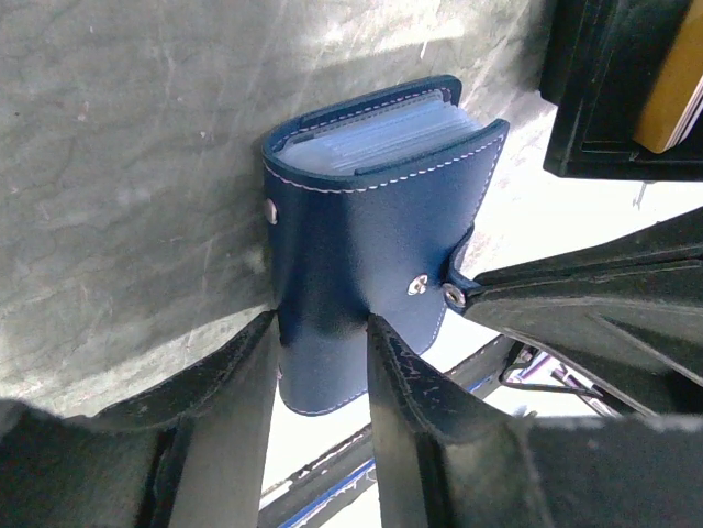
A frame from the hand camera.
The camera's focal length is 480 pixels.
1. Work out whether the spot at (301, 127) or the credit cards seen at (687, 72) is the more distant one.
The credit cards seen at (687, 72)
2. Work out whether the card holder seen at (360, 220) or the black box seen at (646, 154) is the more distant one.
The black box
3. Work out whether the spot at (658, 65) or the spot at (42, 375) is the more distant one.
The spot at (658, 65)
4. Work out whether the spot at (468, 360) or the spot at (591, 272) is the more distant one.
The spot at (468, 360)
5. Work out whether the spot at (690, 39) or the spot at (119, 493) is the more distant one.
The spot at (690, 39)
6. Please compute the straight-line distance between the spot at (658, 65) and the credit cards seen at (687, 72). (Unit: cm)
0.8 cm
